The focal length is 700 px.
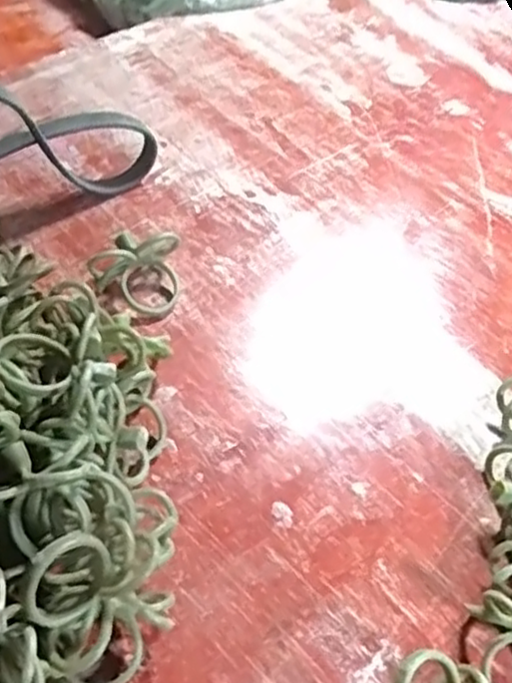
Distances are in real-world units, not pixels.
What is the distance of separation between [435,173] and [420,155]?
13 mm

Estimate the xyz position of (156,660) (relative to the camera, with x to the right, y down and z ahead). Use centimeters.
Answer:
(-2.7, 8.6, 18.7)

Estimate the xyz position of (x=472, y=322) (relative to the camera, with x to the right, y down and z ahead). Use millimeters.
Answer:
(82, -7, 276)

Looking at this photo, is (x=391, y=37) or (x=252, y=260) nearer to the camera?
(x=252, y=260)

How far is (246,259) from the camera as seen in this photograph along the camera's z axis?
0.276 m

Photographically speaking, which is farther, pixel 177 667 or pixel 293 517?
pixel 293 517

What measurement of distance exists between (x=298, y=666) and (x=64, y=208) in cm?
18.9

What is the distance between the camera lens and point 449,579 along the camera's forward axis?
214mm

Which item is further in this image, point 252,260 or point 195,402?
point 252,260

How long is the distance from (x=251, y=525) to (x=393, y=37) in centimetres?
28.8

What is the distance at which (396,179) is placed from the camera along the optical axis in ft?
1.041

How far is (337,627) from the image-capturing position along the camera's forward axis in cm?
20.0

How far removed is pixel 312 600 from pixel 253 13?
1.010ft

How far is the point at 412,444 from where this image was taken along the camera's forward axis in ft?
0.783

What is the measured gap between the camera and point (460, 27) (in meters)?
0.401

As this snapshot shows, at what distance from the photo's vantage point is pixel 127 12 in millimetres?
373

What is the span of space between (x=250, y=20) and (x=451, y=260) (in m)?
0.183

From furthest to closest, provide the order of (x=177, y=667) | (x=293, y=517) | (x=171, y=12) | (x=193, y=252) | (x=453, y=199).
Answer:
(x=171, y=12)
(x=453, y=199)
(x=193, y=252)
(x=293, y=517)
(x=177, y=667)

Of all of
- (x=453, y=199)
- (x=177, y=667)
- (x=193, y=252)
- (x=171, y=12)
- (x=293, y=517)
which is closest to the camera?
(x=177, y=667)

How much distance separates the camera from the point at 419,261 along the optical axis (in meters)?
0.290

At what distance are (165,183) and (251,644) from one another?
185mm

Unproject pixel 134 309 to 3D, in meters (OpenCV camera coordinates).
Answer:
(-0.044, -0.012, 0.253)

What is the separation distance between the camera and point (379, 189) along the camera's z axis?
1.025 feet
